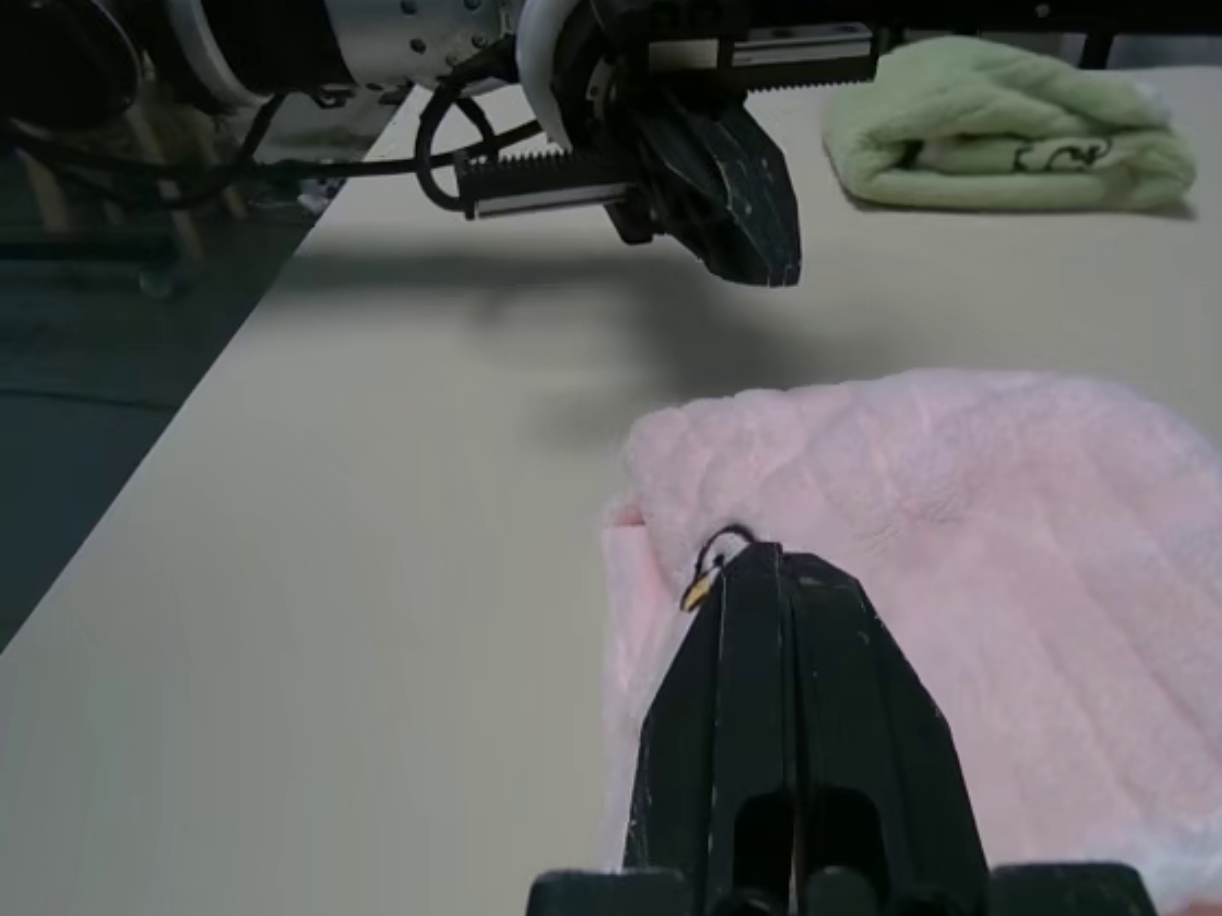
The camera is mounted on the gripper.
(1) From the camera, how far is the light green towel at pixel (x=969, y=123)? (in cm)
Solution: 41.1 cm
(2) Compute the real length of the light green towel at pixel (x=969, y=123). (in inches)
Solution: 6.6 in
